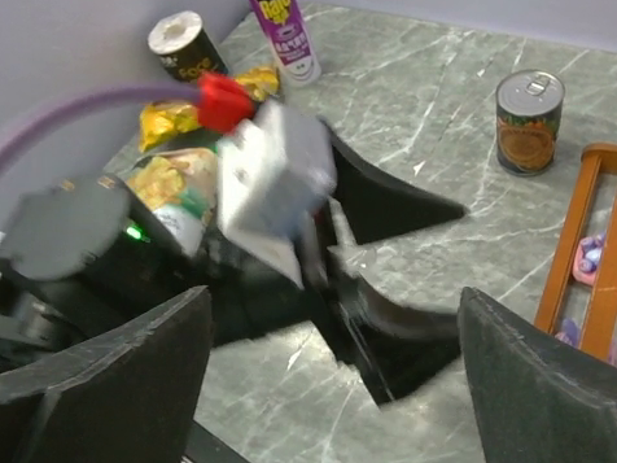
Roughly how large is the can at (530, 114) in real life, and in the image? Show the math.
True span ≈ 12.4 cm
Edge pixels: (530, 70), (530, 174)
Span in the image = 174 − 70 = 104 px
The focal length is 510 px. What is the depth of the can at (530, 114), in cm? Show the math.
Distance = focal length × true span ÷ span in the image = 510 × 12.4 ÷ 104 = 60.8 cm
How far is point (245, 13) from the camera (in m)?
1.05
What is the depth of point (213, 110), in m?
0.21
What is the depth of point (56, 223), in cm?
21.8
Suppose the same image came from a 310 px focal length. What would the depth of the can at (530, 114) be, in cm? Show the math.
Distance = focal length × true span ÷ span in the image = 310 × 12.4 ÷ 104 = 37.0 cm
